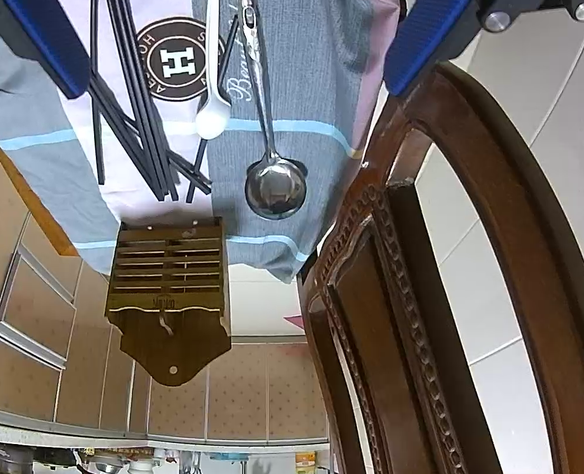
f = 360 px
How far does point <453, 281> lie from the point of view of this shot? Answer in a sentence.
Seen from the camera, point <453, 281> lies at a depth of 89.1 cm.
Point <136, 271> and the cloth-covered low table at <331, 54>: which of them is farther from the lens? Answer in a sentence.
Comparing point <136, 271> with the cloth-covered low table at <331, 54>, the object at greater depth is point <136, 271>.
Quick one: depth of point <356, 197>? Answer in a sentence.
From the look of it, point <356, 197> is 32.4 cm from the camera.
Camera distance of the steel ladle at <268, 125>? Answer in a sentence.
The camera is separated from the steel ladle at <268, 125> by 33.0 cm.
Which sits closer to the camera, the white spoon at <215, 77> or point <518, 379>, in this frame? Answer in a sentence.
For the white spoon at <215, 77> versus point <518, 379>, closer to the camera is the white spoon at <215, 77>.
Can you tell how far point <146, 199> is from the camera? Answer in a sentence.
From the lens, point <146, 199> is about 40.7 cm away.
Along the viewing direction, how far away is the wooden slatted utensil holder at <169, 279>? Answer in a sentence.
In this image, the depth of the wooden slatted utensil holder at <169, 279> is roughly 40.6 cm.
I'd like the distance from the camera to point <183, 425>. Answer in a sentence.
Point <183, 425> lies at roughly 197.2 cm from the camera.
